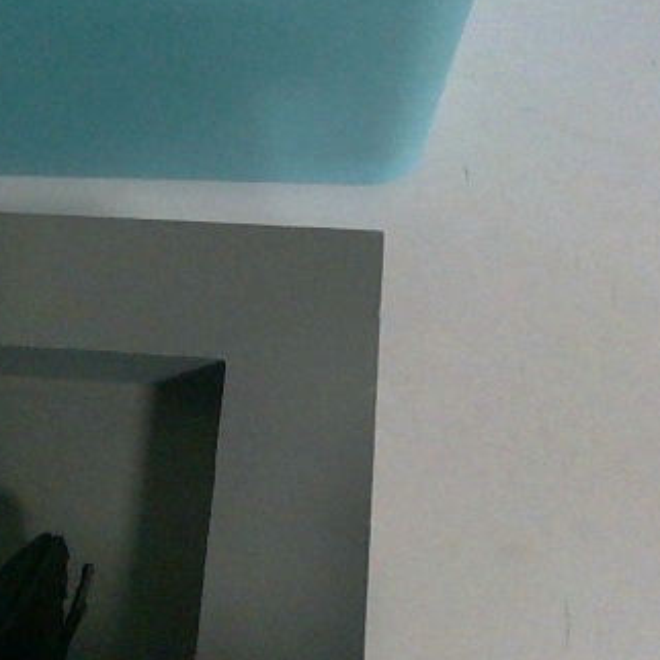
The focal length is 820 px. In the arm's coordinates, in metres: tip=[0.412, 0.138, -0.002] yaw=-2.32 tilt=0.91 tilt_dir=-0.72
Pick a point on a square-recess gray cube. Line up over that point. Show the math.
Square-recess gray cube: at (279, 476)
Spot straight below the gripper: (361, 547)
Error right in the picture ≈ -0.010 m
Error up in the picture ≈ 0.008 m
Picture right, in the arm's axes = (cos(yaw), sin(yaw)) = (cos(-2.32), sin(-2.32)) = (-0.681, -0.732)
Picture up, in the arm's axes = (-sin(yaw), cos(yaw)) = (0.732, -0.681)
Move = error right × picture right + error up × picture up = -0.010 × (-0.681, -0.732) + 0.008 × (0.732, -0.681) = (0.013, 0.002) m
Target = tip + move = (0.412, 0.138) + (0.013, 0.002) = (0.425, 0.140) m
Distance to move = √(0.013² + 0.002²) = 0.013 m
Lined up to begin with (within 0.02 m)? 0.013 < 0.02, so yes
